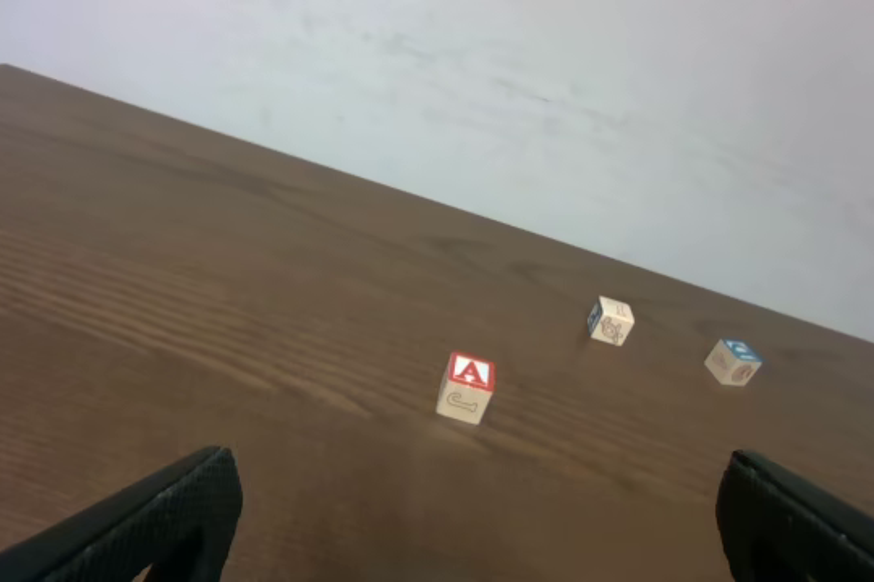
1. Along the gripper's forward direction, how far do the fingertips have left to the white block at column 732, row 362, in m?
0.32
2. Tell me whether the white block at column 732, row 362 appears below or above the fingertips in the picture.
above
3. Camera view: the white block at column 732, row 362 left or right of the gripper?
right
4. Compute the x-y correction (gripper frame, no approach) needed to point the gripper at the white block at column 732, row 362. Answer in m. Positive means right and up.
0.23, -0.19
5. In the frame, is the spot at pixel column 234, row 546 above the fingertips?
no
